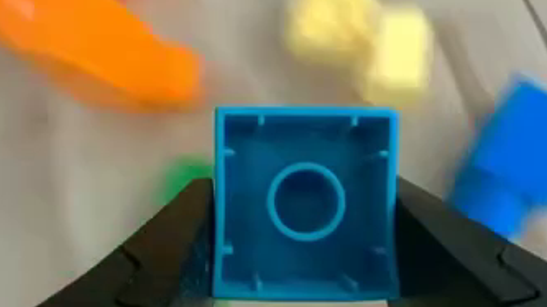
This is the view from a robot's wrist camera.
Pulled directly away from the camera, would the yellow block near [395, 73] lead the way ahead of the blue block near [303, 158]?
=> yes
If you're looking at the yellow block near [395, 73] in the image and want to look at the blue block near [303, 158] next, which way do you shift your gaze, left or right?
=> left
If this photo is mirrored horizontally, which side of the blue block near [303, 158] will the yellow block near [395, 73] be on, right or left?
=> left
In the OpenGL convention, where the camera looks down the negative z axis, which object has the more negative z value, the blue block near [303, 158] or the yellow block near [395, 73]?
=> the yellow block
